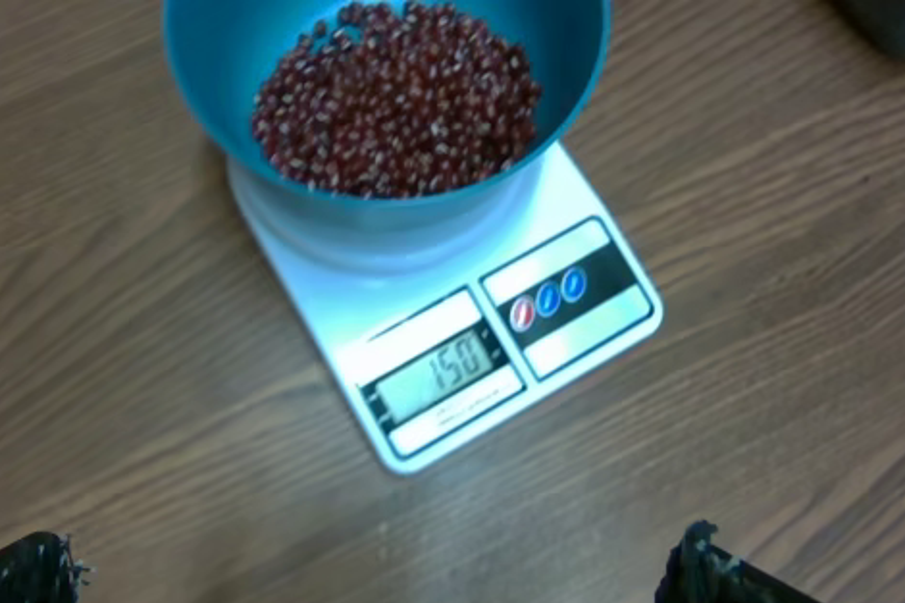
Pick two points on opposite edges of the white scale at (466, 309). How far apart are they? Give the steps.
Physical size ≈ 15.0 cm
Opposite edges: (308, 325), (578, 171)
Size in pixels = √((578 - 308)² + (325 - 171)²) = 311 px
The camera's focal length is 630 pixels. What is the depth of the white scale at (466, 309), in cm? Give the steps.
Depth = focal length × physical size / size in pixels = 630 × 15.0 / 311 = 30.4 cm
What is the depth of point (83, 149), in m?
0.335
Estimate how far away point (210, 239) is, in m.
0.322
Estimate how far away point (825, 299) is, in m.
0.312
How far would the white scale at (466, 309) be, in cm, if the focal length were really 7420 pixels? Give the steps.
Depth = focal length × physical size / size in pixels = 7420 × 15.0 / 311 = 357.9 cm
